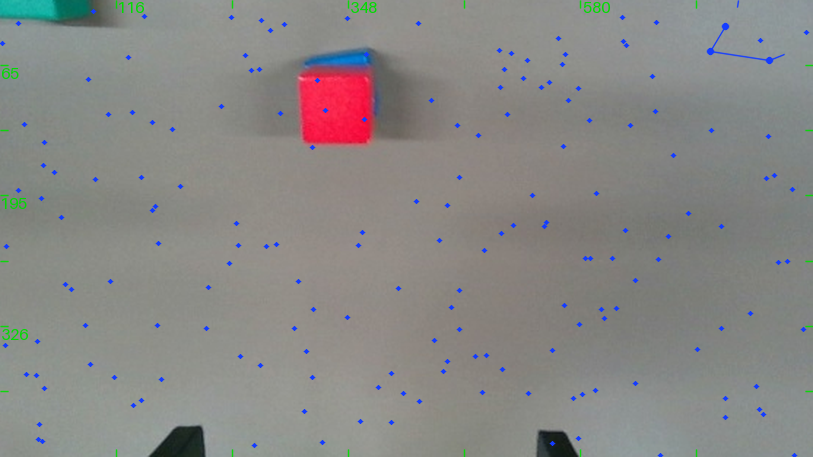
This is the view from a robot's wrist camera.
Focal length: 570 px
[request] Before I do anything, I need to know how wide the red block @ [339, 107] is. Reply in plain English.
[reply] The red block @ [339, 107] measures 0.050 metres across.
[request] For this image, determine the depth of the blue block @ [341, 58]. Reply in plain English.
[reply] The scene depth at the blue block @ [341, 58] is 0.440 metres.
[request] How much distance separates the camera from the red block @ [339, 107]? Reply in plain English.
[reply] The depth of the red block @ [339, 107] is 0.400 metres.
